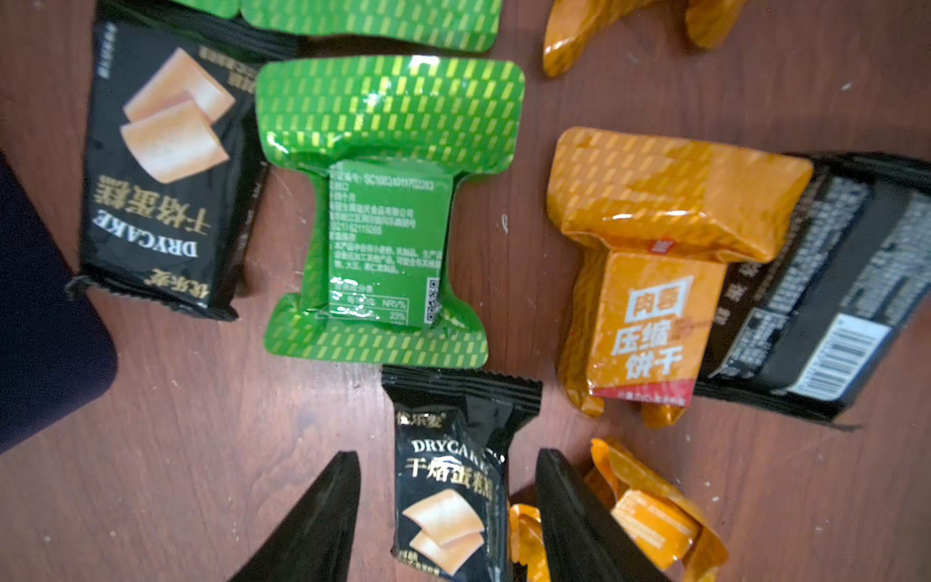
how should the end effector move to reach the black cookie packet near (176, 166), relative to itself
Tell me briefly. -> Estimate: 0.075 m left, 0.076 m up and 0.029 m forward.
In image terms, is the green packet near (389, 128) left of the end effector? Return a boolean. -> true
What forward advance puts the fingertips level with the green packet near (389, 128)? Tell me briefly. -> Roughly 0.028 m.
